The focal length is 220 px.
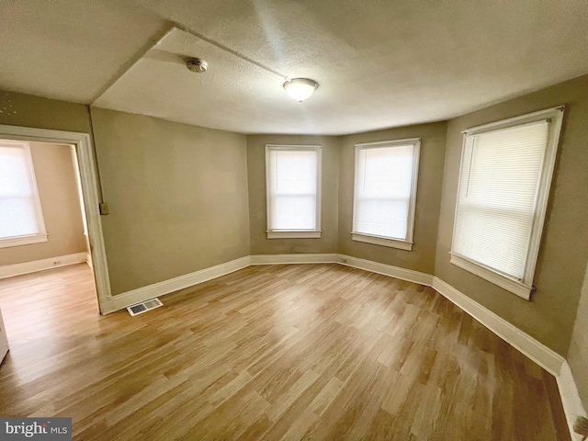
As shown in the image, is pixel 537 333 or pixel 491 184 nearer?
pixel 537 333

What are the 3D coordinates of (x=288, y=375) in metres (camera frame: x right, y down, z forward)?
(-0.05, 1.29, 1.86)

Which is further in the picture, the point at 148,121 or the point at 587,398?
the point at 148,121

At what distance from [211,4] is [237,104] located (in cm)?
140

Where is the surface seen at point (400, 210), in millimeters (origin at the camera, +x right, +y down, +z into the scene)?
(1723, -157, 3625)

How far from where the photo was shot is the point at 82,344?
2.22m

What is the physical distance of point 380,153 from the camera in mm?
3711

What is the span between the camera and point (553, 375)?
1.88 metres

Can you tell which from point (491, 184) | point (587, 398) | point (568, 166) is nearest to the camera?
point (587, 398)

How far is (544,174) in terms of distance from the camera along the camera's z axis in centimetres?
198

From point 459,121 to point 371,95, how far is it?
156 centimetres

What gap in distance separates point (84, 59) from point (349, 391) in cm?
304

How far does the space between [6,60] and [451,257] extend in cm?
464

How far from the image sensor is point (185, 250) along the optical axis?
11.3ft

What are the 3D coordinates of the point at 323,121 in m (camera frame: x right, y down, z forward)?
(0.42, -1.39, 3.13)

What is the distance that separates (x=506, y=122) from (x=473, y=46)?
1.41 meters

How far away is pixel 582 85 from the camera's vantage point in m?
1.75

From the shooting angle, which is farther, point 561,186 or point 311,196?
point 311,196

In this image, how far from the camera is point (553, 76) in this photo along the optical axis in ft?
5.76

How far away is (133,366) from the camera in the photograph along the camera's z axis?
1.96m

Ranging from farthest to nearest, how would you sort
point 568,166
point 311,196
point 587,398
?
1. point 311,196
2. point 568,166
3. point 587,398

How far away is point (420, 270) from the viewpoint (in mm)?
3525

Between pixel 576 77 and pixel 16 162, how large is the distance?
23.7 feet
